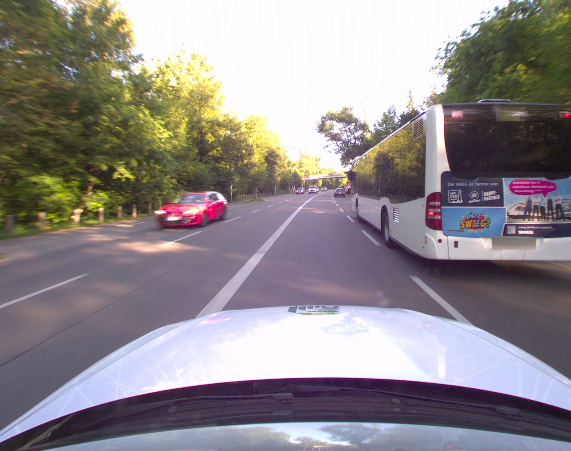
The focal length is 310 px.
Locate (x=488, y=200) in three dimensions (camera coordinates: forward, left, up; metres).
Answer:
(4.04, -2.76, 0.34)

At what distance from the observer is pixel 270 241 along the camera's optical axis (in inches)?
368

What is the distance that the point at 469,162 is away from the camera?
4.06 metres

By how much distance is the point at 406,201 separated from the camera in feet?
19.3

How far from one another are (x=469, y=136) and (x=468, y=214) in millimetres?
1043

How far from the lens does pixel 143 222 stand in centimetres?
1713

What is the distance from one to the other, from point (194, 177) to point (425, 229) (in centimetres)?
2740

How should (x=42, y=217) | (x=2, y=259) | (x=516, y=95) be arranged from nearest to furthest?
1. (x=516, y=95)
2. (x=2, y=259)
3. (x=42, y=217)

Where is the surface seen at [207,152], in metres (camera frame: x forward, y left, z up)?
(35.78, 8.78, 8.29)

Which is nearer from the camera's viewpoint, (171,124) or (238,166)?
(171,124)

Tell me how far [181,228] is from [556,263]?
40.5 ft

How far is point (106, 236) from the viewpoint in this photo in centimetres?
1161

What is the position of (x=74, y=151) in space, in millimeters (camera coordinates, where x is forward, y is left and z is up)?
(16271, 10460, 3743)

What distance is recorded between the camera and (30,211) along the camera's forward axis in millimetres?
15026

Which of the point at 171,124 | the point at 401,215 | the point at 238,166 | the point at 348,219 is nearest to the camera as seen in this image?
the point at 401,215

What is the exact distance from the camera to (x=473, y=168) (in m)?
3.98

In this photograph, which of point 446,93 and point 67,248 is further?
point 67,248

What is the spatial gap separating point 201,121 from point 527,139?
1295 inches

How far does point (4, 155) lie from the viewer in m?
13.3

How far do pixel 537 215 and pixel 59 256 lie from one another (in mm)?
9785

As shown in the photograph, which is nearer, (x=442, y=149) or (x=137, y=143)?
(x=442, y=149)

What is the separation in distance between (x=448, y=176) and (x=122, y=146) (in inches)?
689

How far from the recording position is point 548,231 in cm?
402
